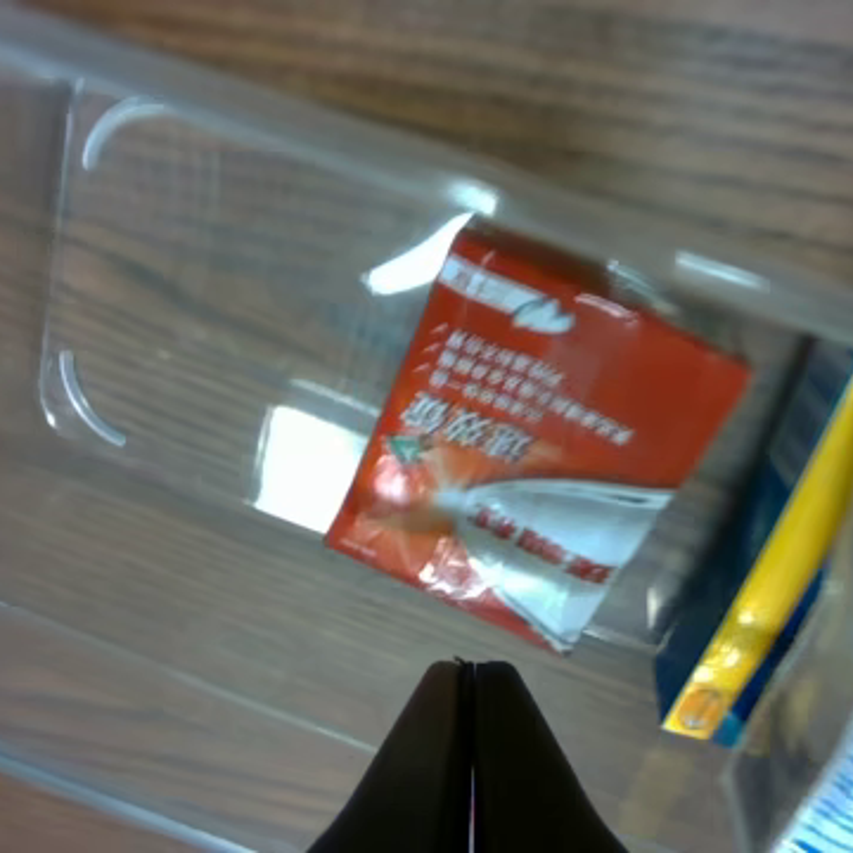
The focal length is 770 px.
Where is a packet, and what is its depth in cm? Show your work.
Pixel: (558, 403)
Edge pixels: (462, 606), (611, 288)
Size in the image = √((611 - 462)² + (606 - 288)²) = 351 px
Real size ≈ 8.7 cm
Depth = focal length × real size / size in the image = 770 × 8.7 / 351 = 19.1 cm
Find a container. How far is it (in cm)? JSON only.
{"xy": [58, 342], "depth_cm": 22.7}
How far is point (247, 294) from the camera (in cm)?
21.3
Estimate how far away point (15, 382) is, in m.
0.234
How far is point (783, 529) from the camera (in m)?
0.175
